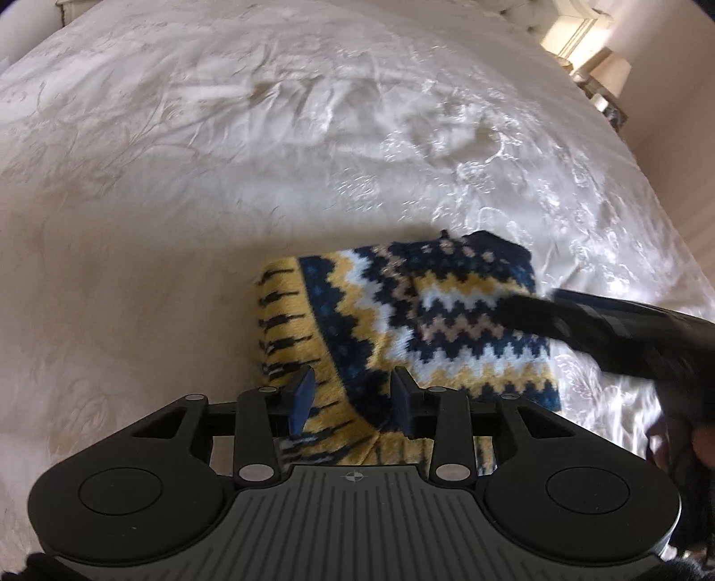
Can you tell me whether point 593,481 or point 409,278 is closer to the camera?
point 593,481
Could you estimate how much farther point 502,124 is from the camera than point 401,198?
17.6 cm
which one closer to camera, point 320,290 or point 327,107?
point 320,290
